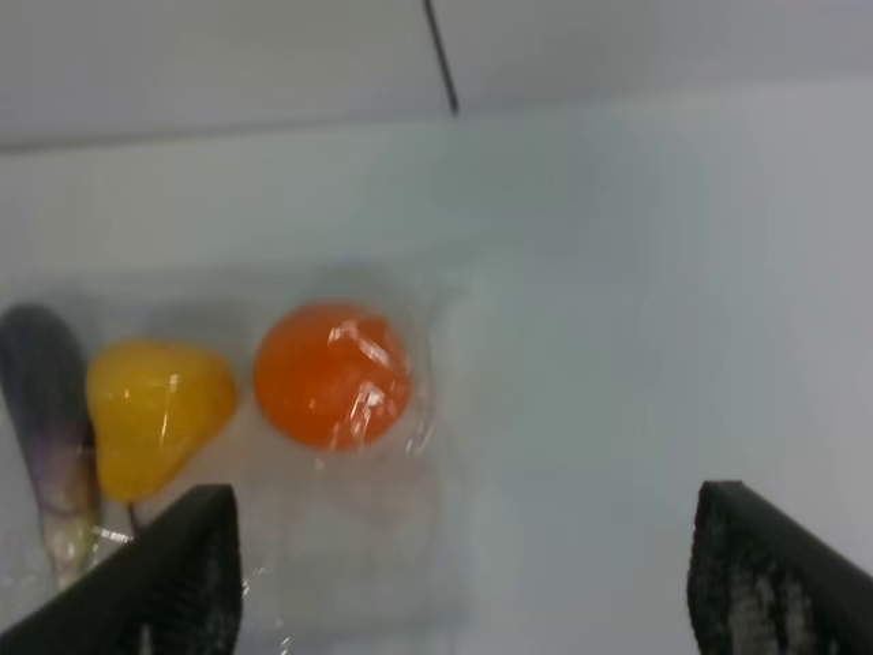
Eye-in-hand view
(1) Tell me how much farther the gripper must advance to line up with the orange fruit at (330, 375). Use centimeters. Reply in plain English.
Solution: The axial distance from the jaws to the orange fruit at (330, 375) is 25.4 centimeters.
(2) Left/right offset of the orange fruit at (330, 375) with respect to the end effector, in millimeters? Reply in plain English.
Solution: In the left-right direction, the orange fruit at (330, 375) is displaced from the claw by 53 millimeters to the left.
